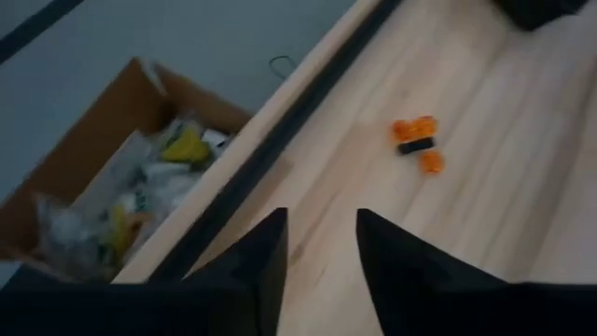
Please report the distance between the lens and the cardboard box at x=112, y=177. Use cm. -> ~44.2 centimeters
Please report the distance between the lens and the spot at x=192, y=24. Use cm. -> ~112.7 centimeters
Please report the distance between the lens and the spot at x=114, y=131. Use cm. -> ~42.2 centimeters
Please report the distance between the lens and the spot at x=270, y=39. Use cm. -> ~117.5 centimeters
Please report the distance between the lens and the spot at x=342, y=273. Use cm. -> ~26.9 centimeters
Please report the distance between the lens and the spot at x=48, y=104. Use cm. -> ~100.3 centimeters
